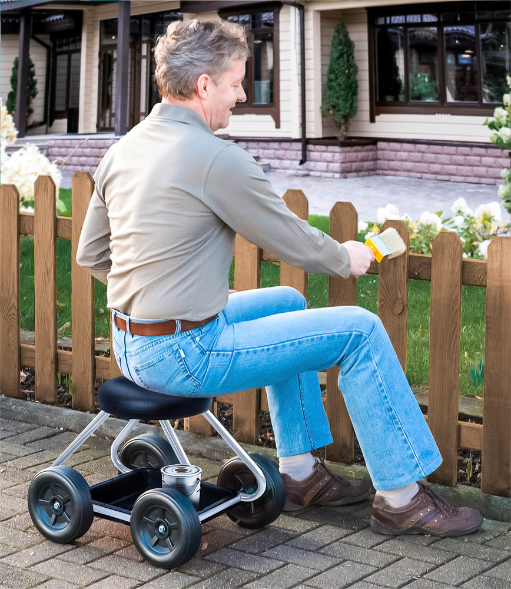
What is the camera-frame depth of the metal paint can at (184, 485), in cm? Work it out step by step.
Edges: (196, 466), (196, 510)
Physical size across the line of sight ~ 14.4 cm
Size in pixels = 510 - 466 = 44 px
Focal length ~ 800 px
Distance = focal length * physical size / size in pixels = 800 * 14.4 / 44 = 261.8 cm
